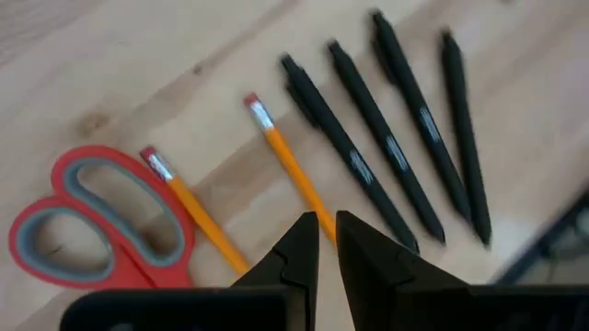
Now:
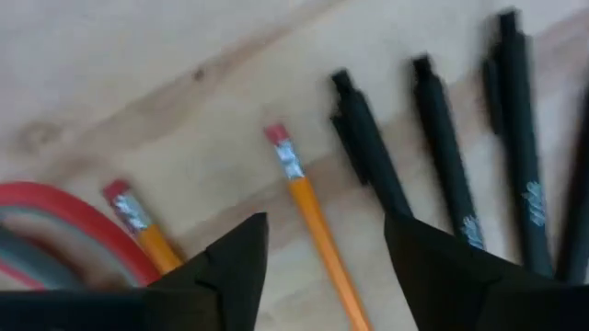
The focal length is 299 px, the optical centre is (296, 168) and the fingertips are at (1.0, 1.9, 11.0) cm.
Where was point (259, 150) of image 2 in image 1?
[243, 114]
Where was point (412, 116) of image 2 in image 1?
[337, 80]
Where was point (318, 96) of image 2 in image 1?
[275, 75]
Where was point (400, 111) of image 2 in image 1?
[329, 79]
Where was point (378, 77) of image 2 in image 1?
[311, 59]
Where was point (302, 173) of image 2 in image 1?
[274, 126]
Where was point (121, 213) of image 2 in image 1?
[155, 168]
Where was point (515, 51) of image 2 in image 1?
[387, 32]
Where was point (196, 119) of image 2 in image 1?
[198, 100]
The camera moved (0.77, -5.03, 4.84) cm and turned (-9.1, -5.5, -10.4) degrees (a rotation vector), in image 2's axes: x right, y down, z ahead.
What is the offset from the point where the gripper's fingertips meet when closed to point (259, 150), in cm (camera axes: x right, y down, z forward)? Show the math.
Same point in image 1: (243, 114)
Lens distortion: small
Corrected for the turn = (243, 114) rotated by (9.1, 5.5, 10.4) degrees = (286, 58)
Parallax in y = 58 - 150 = -92 px
Pixels from centre = 58 - 168 = -110 px
Depth = (focal length * move down - pixels from centre * move ahead) / parallax = (299 * (-5.03) - (-110) * 4.84) / (-92) = (-1503.97 - (-532.4)) / (-92) = -971.57 / (-92) = 10.6 cm
Right of the camera = (x - centre x) * depth / focal length = (259 - 296) * 10.6 / 299 = -1.3 cm
Down from the camera = (y - centre y) * depth / focal length = (150 - 168) * 10.6 / 299 = -0.6 cm
Offset = (right, down, depth) - fingertips = (-1.3, -0.6, 10.6) - (1.0, 1.9, 11.0) = (-2.3, -2.5, -0.4) cm
Is that point where the fingertips would close? no
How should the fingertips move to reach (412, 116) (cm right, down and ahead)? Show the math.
Same point in image 1: (337, 80)
Lens distortion: small
Corrected for the turn = (337, 80) rotated by (9.1, 5.5, 10.4) degrees = (391, 36)
Parallax in y = 36 - 116 = -80 px
Pixels from centre = 36 - 168 = -132 px
Depth = (focal length * move down - pixels from centre * move ahead) / parallax = (299 * (-5.03) - (-132) * 4.84) / (-80) = (-1503.97 - (-638.88)) / (-80) = -865.09 / (-80) = 10.8 cm
Right of the camera = (x - centre x) * depth / focal length = (412 - 296) * 10.8 / 299 = 4.2 cm
Down from the camera = (y - centre y) * depth / focal length = (116 - 168) * 10.8 / 299 = -1.9 cm
Offset = (right, down, depth) - fingertips = (4.2, -1.9, 10.8) - (1.0, 1.9, 11.0) = (3.2, -3.8, -0.2) cm
Is that point where the fingertips would close? no
